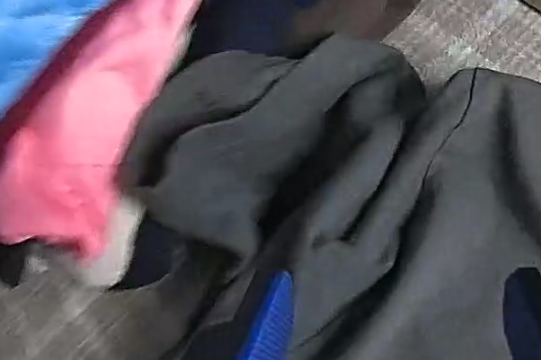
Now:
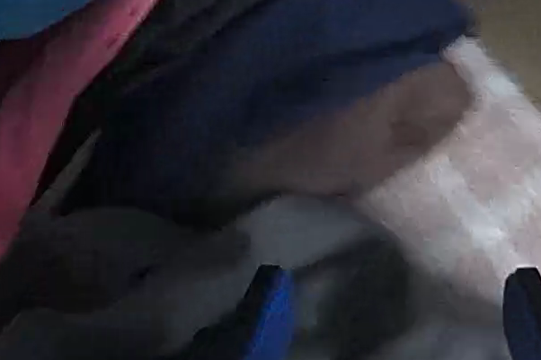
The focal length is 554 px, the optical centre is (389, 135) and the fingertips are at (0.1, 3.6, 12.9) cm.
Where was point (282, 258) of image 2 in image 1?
[353, 66]
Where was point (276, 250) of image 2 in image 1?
[343, 67]
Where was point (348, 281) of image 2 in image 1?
[396, 76]
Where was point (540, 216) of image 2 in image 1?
[494, 35]
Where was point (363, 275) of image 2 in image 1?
[404, 72]
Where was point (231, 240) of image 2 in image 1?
[316, 63]
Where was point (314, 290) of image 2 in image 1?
[372, 91]
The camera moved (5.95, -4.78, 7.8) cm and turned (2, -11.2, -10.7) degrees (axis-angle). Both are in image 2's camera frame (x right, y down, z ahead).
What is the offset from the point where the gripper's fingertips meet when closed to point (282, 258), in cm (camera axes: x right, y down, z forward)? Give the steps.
In image 1: (353, 66)
Lens distortion: small
With the camera's turn undone = (353, 66) rotated by (-2, 11.2, 10.7) degrees = (473, 90)
Shift in x = 473 - 282 = 191 px
Pixels from centre = 473 - 389 = 84 px
Depth = (focal length × move right - pixels from centre × move ahead) / shift = (554 × 5.95 - 84 × 7.8) / 191 = (3296.3 - 655.2) / 191 = 2641.1 / 191 = 13.8 cm
Right of the camera = (x - centre x) × depth / focal length = (282 - 389) × 13.8 / 554 = -2.7 cm
Down from the camera = (y - centre y) × depth / focal length = (258 - 135) × 13.8 / 554 = 3.1 cm
Offset = (right, down, depth) - fingertips = (-2.7, 3.1, 13.8) - (0.1, 3.6, 12.9) = (-2.8, -0.5, 0.9) cm
Would closing now pinch that exact spot? maybe
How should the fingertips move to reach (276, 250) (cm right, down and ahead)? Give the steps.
In image 1: (343, 67)
Lens distortion: small
With the camera's turn undone = (343, 67) rotated by (-2, 11.2, 10.7) degrees = (463, 89)
Shift in x = 463 - 276 = 187 px
Pixels from centre = 463 - 389 = 74 px
Depth = (focal length × move right - pixels from centre × move ahead) / shift = (554 × 5.95 - 74 × 7.8) / 187 = (3296.3 - 577.2) / 187 = 2719.1 / 187 = 14.5 cm
Right of the camera = (x - centre x) × depth / focal length = (276 - 389) × 14.5 / 554 = -3.0 cm
Down from the camera = (y - centre y) × depth / focal length = (250 - 135) × 14.5 / 554 = 3.0 cm
Offset = (right, down, depth) - fingertips = (-3.0, 3.0, 14.5) - (0.1, 3.6, 12.9) = (-3.1, -0.6, 1.6) cm
Would closing now pinch that exact spot? no
